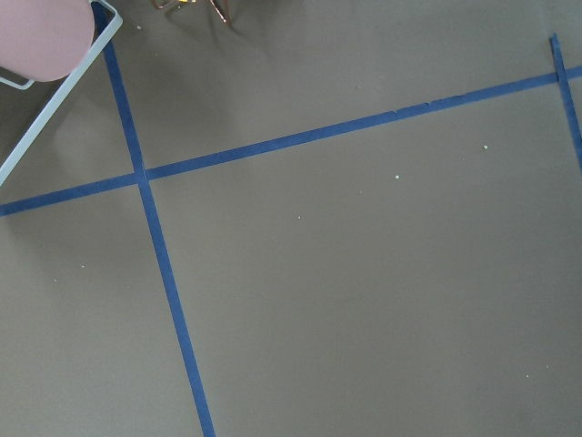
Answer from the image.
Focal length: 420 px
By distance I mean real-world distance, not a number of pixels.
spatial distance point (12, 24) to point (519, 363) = 48.1 centimetres.
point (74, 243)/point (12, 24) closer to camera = Point (12, 24).
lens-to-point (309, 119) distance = 37.8 centimetres.
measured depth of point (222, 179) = 37.2 centimetres.
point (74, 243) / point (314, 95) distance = 24.5 centimetres.
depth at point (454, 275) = 39.2 centimetres.
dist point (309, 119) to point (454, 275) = 19.5 centimetres.
